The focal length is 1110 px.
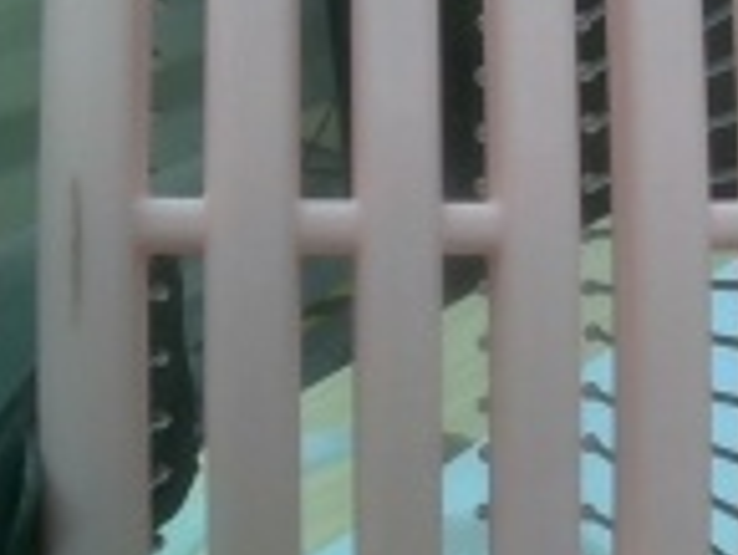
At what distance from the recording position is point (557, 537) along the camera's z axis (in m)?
0.064

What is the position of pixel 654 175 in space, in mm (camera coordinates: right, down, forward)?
(17, -6, 62)

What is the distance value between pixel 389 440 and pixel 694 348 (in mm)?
18

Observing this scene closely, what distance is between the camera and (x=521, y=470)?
2.50 inches

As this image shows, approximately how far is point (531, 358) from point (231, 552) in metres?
0.020

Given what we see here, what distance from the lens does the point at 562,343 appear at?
0.063m

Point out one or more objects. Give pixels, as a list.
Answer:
- pink brush (592, 221)

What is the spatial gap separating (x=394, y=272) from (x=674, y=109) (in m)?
0.019

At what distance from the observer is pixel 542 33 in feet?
0.206

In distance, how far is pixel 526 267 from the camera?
62 mm

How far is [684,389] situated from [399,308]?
1.7 centimetres

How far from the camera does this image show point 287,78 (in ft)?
0.203

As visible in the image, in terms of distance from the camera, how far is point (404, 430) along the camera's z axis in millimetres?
62

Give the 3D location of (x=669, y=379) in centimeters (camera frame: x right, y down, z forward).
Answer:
(1.7, 0.6, 6.3)

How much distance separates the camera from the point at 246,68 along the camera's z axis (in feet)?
0.201
